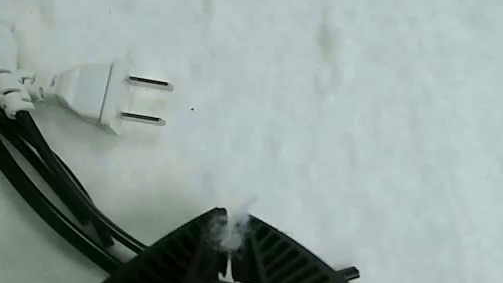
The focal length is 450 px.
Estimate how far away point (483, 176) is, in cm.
14.9
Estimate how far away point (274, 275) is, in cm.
10.6
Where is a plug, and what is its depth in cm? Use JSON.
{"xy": [93, 90], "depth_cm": 15.9}
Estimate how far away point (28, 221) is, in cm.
15.3
